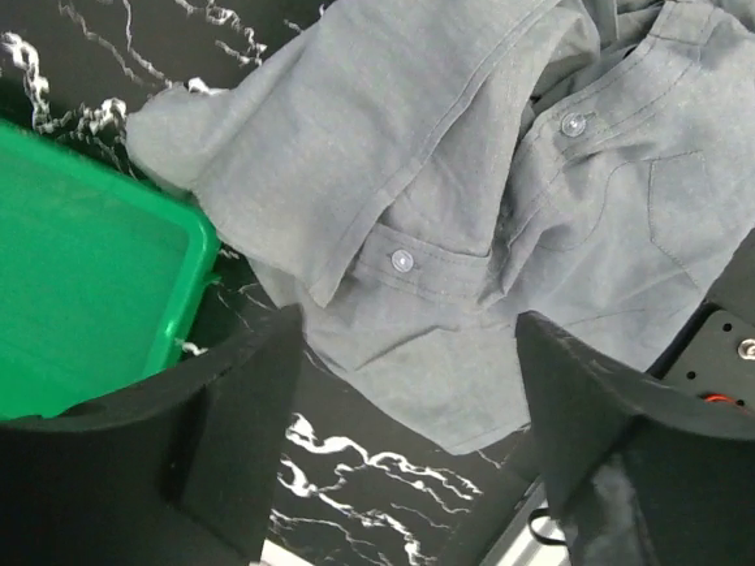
lateral move to align with the green tray at (78, 280)	Left 25 cm.
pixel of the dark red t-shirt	Not found.
required lateral move for the shirt at (443, 137)	Right.
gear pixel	No gear in view.
